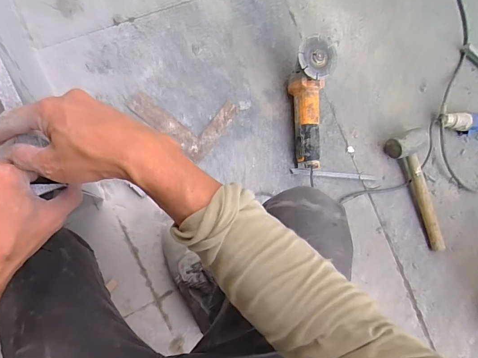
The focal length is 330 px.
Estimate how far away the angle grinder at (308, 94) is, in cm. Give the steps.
Edge pixels: (317, 35), (297, 166)
Real size ≈ 31.1 cm
Size in pixels = √((317 - 297)² + (166 - 35)²) = 133 px
Depth = focal length × real size / size in pixels = 330 × 31.1 / 133 = 77.2 cm
